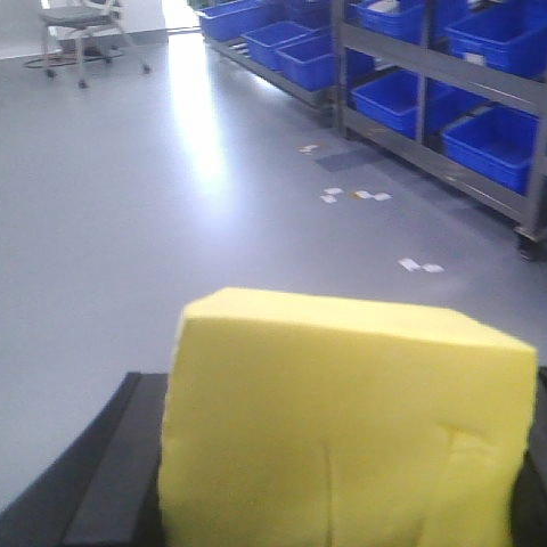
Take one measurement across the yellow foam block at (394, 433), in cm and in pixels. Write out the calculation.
Real size ≈ 5.7 cm
Opposite edges: (166, 414), (526, 444)
Apparent size = sqrt((526 - 166)^2 + (444 - 414)^2) = 361 px
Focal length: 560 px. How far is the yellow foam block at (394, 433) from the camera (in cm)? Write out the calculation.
Distance = focal length * real size / apparent size = 560 * 5.7 / 361 = 8.8 cm
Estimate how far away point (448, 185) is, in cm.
254.3
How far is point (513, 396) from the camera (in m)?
0.09
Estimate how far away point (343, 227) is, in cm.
223.3
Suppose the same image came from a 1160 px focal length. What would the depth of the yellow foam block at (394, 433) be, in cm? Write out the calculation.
Distance = focal length * real size / apparent size = 1160 * 5.7 / 361 = 18.3 cm
